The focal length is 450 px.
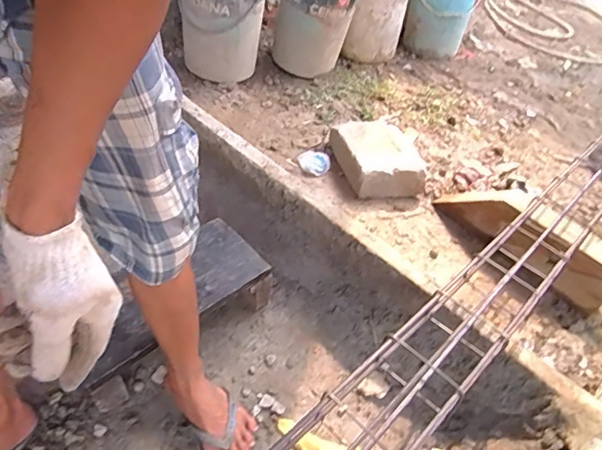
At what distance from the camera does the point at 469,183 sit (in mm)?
1361

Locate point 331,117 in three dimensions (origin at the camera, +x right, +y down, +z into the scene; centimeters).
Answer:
(10.3, -36.3, 154.3)

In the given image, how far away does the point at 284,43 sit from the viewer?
69.43 inches

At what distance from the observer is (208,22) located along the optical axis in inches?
57.10

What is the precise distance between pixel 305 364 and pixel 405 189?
0.560 m

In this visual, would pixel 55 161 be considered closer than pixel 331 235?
Yes

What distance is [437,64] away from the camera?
6.346ft

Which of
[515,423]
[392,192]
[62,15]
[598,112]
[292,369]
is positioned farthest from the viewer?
[598,112]

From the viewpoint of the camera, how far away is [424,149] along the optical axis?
149.6cm

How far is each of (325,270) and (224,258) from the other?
250 millimetres

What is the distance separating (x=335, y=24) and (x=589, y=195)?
3.308 feet

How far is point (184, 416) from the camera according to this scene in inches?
35.41

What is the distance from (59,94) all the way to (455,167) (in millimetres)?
1271

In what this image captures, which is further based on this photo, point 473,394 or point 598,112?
point 598,112

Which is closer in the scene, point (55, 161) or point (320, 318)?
point (55, 161)

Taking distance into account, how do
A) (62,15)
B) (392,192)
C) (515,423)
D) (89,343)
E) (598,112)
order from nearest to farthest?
(62,15), (89,343), (515,423), (392,192), (598,112)

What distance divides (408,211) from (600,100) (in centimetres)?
113.6

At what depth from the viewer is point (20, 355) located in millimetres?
398

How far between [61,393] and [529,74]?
2.027 m

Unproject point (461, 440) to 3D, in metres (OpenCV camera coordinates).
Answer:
(0.316, 0.425, 0.876)

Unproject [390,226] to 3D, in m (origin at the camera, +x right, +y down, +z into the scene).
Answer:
(0.241, 0.004, 1.219)

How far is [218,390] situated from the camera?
91.3cm

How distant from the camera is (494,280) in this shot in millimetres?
1105
